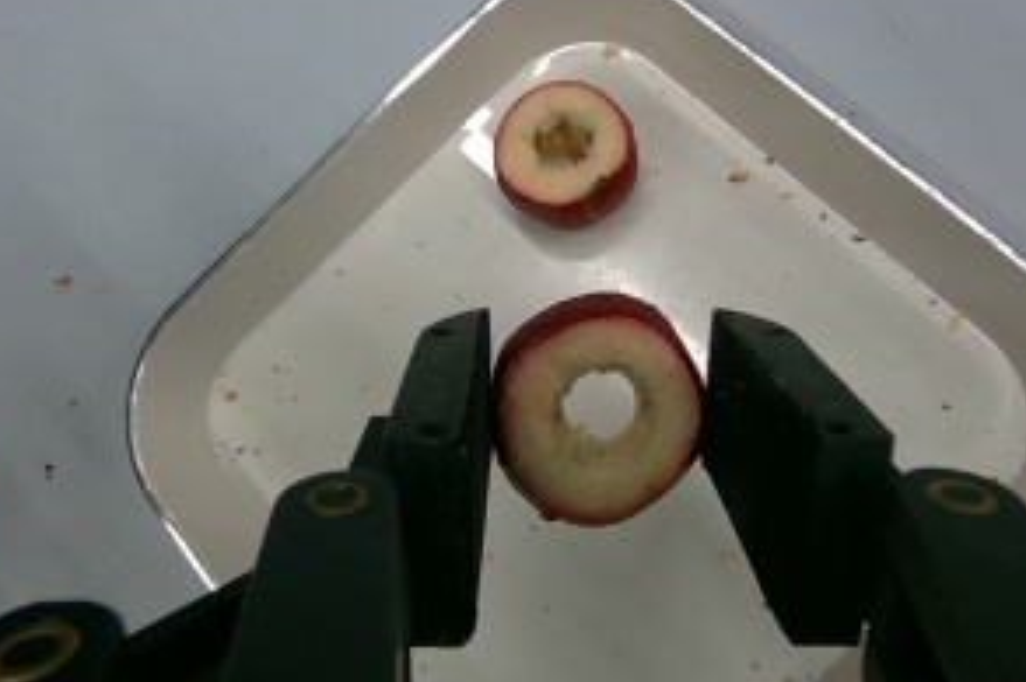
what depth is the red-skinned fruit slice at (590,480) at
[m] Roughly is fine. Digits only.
0.08
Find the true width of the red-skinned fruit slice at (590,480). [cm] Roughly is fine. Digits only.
2
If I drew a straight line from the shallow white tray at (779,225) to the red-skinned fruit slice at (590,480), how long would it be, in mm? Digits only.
95
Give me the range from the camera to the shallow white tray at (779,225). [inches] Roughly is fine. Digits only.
6
